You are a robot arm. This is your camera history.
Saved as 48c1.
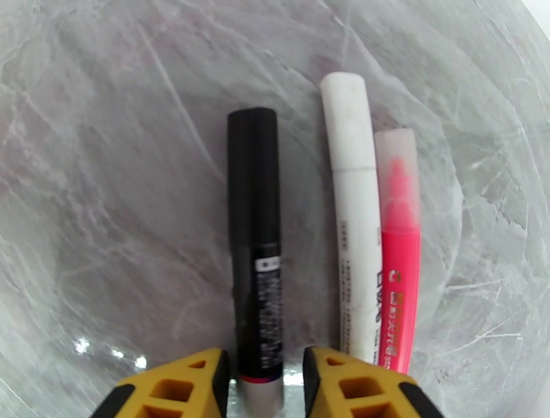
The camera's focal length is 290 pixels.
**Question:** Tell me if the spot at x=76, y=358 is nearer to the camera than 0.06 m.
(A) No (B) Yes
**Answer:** (A) No

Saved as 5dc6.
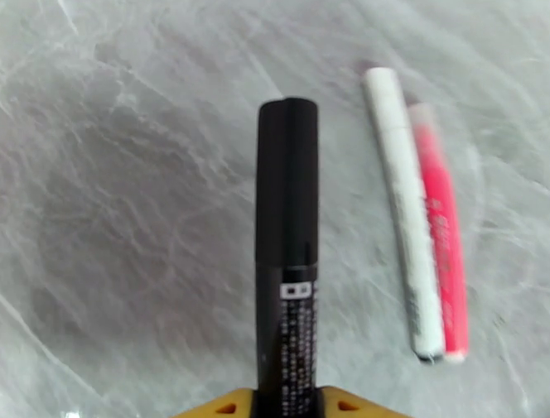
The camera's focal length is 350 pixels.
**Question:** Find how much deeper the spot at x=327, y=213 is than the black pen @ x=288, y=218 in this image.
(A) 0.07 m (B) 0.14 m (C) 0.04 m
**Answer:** (A) 0.07 m

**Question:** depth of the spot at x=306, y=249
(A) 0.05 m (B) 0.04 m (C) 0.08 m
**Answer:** (C) 0.08 m

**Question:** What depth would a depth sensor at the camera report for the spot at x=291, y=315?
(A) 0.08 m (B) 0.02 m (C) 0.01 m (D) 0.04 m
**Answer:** (A) 0.08 m

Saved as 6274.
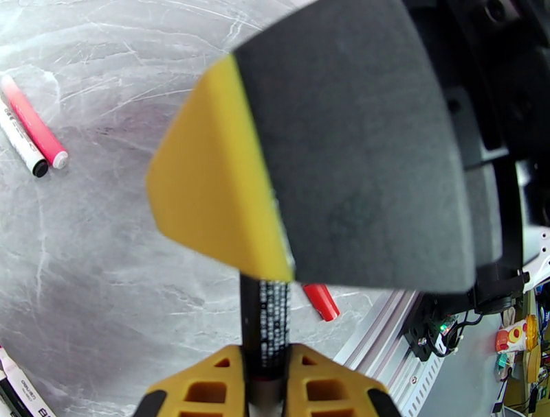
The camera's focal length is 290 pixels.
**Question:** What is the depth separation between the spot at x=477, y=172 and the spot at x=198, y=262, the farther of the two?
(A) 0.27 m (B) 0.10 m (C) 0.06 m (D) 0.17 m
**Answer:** (D) 0.17 m

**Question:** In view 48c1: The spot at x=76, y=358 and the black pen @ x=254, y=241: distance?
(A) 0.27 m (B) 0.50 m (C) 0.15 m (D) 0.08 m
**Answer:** (D) 0.08 m

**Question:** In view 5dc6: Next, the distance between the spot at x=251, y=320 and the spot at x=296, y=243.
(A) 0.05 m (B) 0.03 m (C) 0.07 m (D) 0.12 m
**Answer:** (C) 0.07 m

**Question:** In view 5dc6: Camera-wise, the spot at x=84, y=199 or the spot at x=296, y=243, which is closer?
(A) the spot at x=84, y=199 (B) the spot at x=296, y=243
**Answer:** (B) the spot at x=296, y=243

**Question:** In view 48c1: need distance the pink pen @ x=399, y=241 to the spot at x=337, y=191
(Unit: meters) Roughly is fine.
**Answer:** 0.03 m

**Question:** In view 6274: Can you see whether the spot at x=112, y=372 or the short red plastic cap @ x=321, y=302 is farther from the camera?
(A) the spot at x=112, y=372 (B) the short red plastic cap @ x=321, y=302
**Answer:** (B) the short red plastic cap @ x=321, y=302

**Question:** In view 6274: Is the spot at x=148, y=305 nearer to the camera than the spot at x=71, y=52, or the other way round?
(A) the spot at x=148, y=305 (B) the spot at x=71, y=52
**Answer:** (A) the spot at x=148, y=305

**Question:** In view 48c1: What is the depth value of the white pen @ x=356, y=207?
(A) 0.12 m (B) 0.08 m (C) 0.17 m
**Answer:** (B) 0.08 m

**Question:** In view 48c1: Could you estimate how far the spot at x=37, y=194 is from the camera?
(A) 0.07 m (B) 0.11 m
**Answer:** (A) 0.07 m

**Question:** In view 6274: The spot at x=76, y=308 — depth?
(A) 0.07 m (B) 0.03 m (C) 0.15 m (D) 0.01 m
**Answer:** (C) 0.15 m

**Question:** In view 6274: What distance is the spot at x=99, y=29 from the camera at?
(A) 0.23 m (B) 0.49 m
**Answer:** (A) 0.23 m

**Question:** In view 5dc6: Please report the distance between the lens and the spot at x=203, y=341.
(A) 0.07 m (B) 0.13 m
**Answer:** (B) 0.13 m

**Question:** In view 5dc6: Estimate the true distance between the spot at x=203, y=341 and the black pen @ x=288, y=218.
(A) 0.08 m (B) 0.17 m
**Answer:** (A) 0.08 m

